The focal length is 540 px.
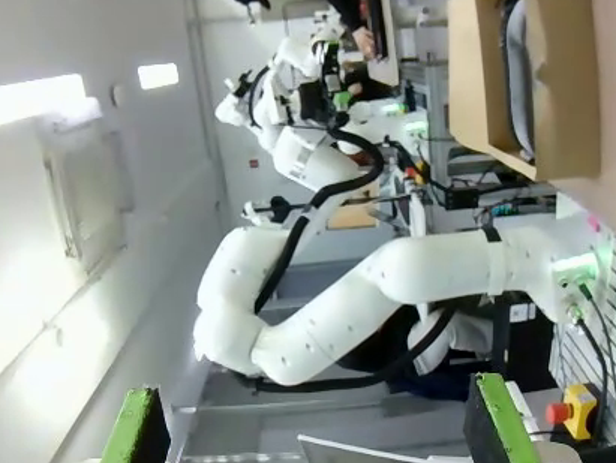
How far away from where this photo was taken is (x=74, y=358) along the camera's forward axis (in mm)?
2633

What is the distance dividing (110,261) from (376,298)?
2.67 meters

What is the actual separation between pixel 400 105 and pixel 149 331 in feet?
7.59

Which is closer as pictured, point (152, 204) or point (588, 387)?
point (588, 387)

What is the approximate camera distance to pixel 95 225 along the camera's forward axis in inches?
119.37

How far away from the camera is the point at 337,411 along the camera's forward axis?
4233mm

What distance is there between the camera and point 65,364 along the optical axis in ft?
8.30

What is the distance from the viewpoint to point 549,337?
2226mm

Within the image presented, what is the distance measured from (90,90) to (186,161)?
6.001 feet

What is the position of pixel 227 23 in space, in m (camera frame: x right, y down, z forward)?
(-0.853, -2.257, 5.561)

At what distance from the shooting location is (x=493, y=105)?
0.73 metres

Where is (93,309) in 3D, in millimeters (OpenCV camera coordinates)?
(-1218, 438, 2917)

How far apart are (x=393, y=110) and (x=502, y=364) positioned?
128.5cm

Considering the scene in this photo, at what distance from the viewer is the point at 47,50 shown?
2659 millimetres

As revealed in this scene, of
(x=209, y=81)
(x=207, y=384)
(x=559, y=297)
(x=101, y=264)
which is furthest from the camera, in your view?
(x=209, y=81)

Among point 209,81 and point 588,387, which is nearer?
point 588,387

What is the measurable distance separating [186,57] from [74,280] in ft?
10.50

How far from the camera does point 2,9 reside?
2229 mm

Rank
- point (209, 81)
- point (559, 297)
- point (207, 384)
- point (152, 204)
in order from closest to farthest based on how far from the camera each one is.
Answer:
point (559, 297)
point (152, 204)
point (207, 384)
point (209, 81)

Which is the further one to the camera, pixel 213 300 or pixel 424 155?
pixel 424 155

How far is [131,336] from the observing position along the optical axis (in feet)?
11.07

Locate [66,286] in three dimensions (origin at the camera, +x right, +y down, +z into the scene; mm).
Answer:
(-1267, 285, 2665)

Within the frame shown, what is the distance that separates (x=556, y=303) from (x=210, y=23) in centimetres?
547.2
